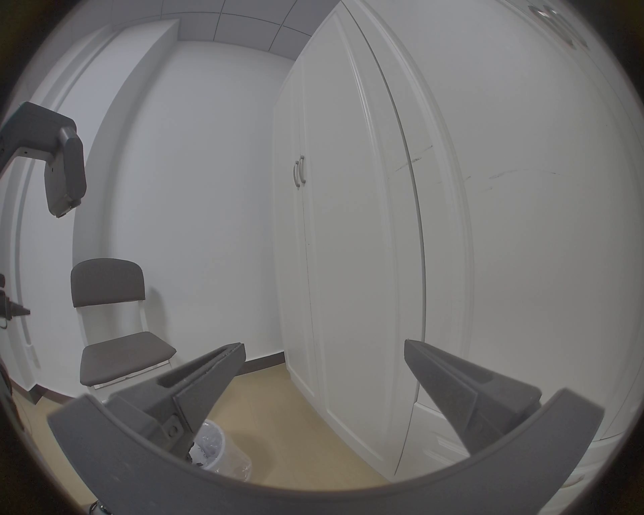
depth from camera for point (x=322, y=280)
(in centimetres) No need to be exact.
51 cm
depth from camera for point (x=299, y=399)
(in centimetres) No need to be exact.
76 cm
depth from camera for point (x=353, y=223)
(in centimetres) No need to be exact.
38 cm
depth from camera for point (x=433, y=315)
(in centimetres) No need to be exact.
23 cm
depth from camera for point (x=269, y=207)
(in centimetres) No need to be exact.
112 cm
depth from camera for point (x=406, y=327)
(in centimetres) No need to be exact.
27 cm
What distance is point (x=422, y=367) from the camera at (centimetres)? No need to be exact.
7 cm
